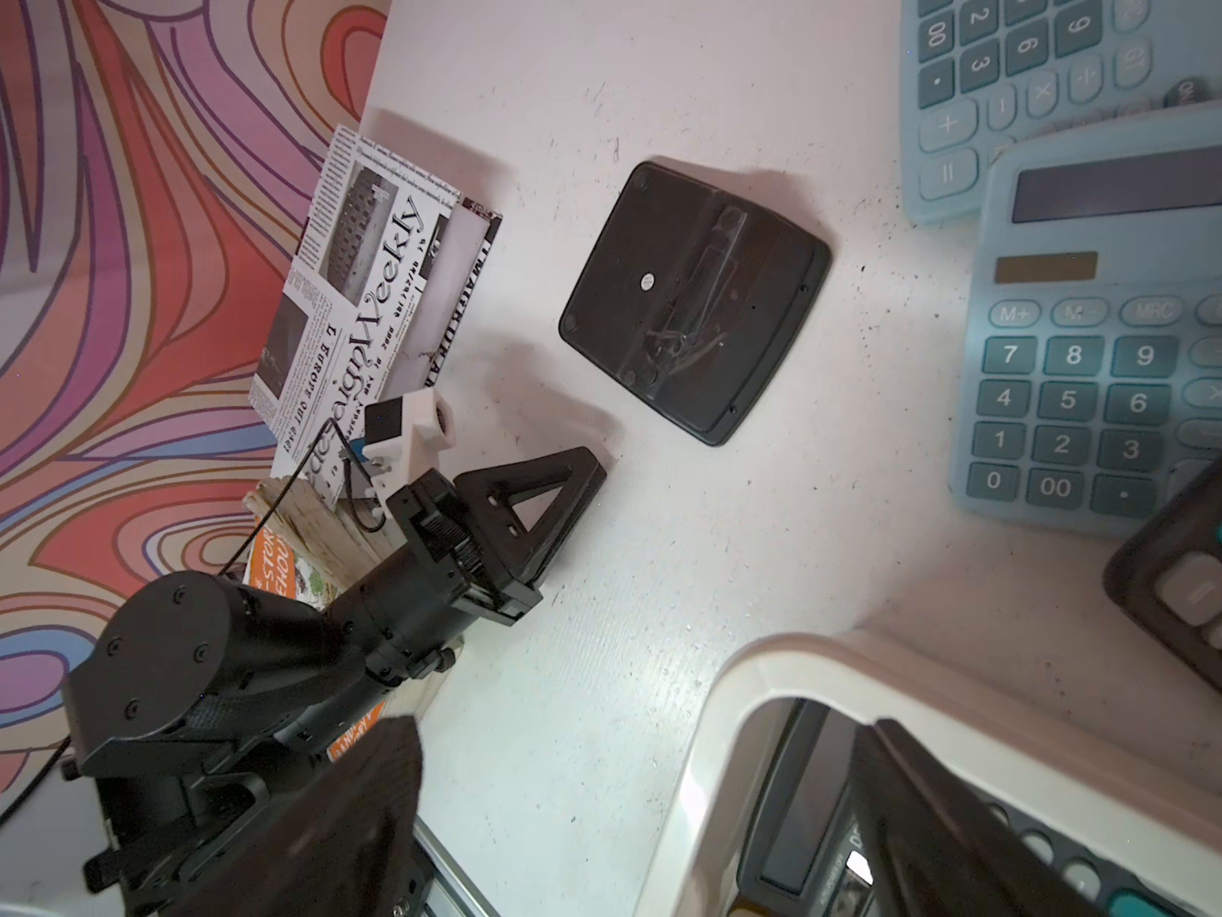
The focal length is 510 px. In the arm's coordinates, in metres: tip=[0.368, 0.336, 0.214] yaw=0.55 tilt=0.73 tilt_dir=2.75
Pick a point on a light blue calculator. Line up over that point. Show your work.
Light blue calculator: pixel (1187, 256)
Spot straight below the gripper: (738, 673)
Offset right in the picture: about 0.140 m
Offset up in the picture: about 0.132 m
Picture right, in the arm's axes = (cos(yaw), sin(yaw)) = (cos(0.55), sin(0.55)) = (0.853, 0.523)
Picture up, in the arm's axes = (-sin(yaw), cos(yaw)) = (-0.523, 0.853)
Move = offset right * picture right + offset up * picture up = 0.140 * (0.853, 0.523) + 0.132 * (-0.523, 0.853) = (0.050, 0.186) m
New position = tip + move = (0.368, 0.336) + (0.050, 0.186) = (0.418, 0.522) m
Length of the move = sqrt(0.050^2 + 0.186^2) = 0.193 m
Lined up already (within 0.02 m)? 0.193 >= 0.02, so no
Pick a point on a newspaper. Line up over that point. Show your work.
Newspaper: pixel (377, 294)
Spot straight below the gripper: (738, 673)
Offset right in the picture: about -0.318 m
Offset up in the picture: about 0.196 m
Picture right, in the arm's axes = (cos(yaw), sin(yaw)) = (cos(0.55), sin(0.55)) = (0.853, 0.523)
Picture up, in the arm's axes = (-sin(yaw), cos(yaw)) = (-0.523, 0.853)
Move = offset right * picture right + offset up * picture up = -0.318 * (0.853, 0.523) + 0.196 * (-0.523, 0.853) = (-0.374, 0.001) m
New position = tip + move = (0.368, 0.336) + (-0.374, 0.001) = (-0.006, 0.337) m
Length of the move = sqrt((-0.374)^2 + 0.001^2) = 0.374 m
Lined up already (within 0.02 m)? 0.374 >= 0.02, so no
